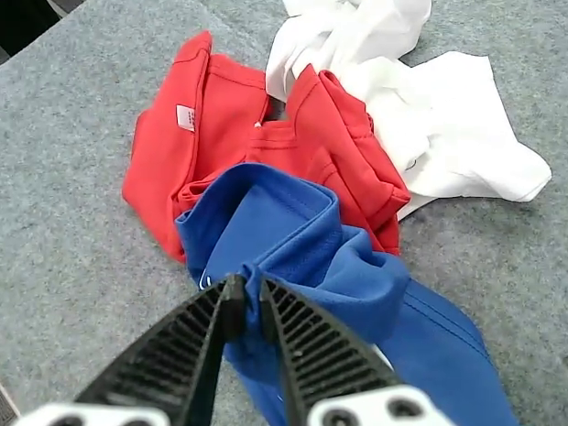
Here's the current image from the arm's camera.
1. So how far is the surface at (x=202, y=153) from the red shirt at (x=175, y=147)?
0.019 m
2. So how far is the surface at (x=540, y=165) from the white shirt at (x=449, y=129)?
0.060 m
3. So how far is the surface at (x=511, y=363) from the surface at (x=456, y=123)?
0.156 m
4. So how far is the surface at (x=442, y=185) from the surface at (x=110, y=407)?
0.246 m
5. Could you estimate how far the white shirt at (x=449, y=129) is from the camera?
0.289 m
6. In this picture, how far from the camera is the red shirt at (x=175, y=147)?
0.288 m
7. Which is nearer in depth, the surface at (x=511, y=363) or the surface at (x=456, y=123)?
The surface at (x=511, y=363)
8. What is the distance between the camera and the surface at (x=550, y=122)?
0.298 m
